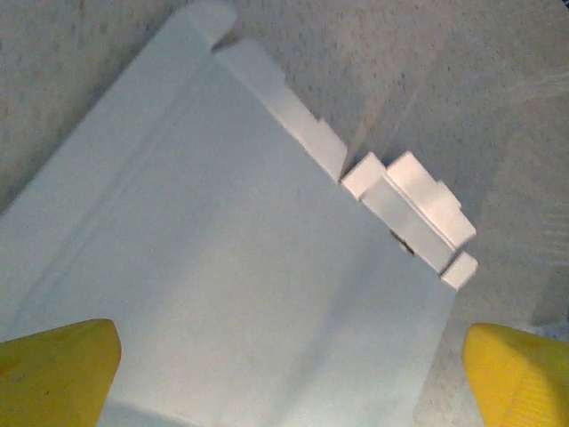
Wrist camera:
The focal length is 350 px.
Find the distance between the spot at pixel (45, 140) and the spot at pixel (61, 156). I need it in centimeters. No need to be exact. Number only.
1
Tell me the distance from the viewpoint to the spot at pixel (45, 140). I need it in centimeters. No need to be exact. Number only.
16
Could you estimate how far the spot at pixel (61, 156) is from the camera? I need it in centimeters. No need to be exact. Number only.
17
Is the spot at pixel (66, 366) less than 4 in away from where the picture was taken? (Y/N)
Y
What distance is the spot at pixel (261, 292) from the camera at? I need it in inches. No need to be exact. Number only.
9
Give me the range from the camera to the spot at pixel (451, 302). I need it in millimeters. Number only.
368
